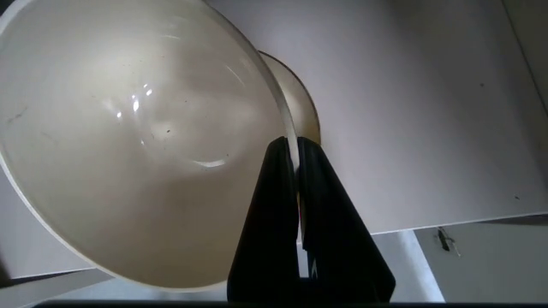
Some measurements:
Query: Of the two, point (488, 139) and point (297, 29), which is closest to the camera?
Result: point (488, 139)
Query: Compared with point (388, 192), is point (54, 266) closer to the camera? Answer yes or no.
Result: no
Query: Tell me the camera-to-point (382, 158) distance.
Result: 198 mm
